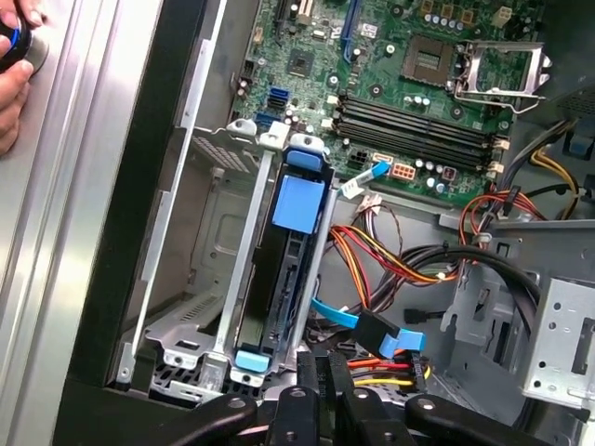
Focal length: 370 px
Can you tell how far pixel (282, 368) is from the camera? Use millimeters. around 201 mm
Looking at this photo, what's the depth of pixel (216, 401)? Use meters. around 0.104 m
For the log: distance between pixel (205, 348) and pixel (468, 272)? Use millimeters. around 205 mm
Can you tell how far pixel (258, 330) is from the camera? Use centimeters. around 19.1 cm
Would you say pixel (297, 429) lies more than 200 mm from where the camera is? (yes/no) no
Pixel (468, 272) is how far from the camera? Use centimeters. around 28.6 cm
